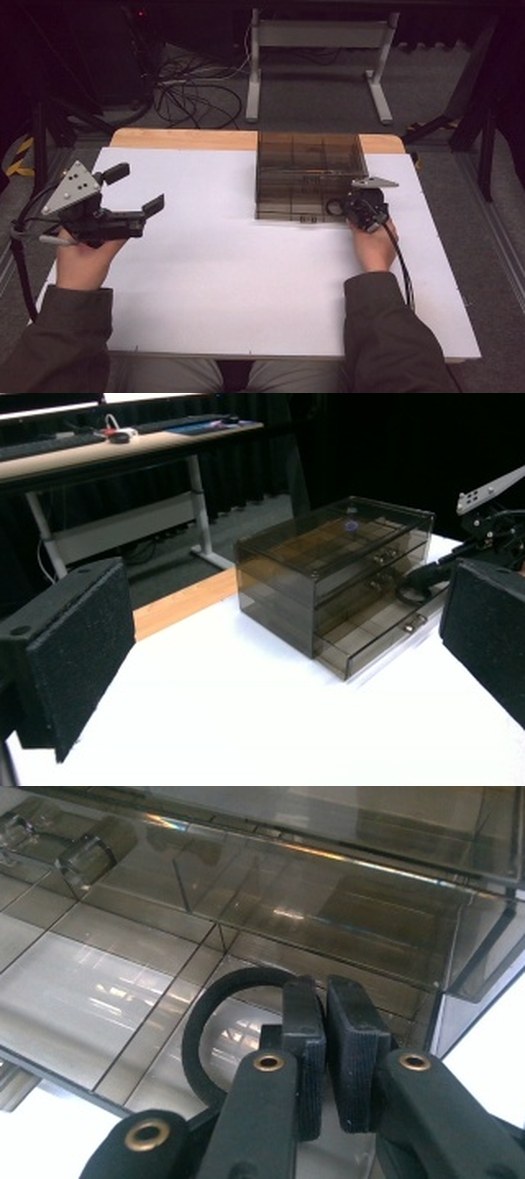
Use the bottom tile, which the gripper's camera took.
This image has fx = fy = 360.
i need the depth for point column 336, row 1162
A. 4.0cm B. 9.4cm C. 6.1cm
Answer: B. 9.4cm
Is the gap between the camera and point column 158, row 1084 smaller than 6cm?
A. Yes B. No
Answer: B. No
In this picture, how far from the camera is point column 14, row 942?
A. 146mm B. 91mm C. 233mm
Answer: A. 146mm
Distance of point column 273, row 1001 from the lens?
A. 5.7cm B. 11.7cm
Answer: B. 11.7cm
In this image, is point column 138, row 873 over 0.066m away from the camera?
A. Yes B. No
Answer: A. Yes
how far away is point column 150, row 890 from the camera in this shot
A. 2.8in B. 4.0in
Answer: B. 4.0in
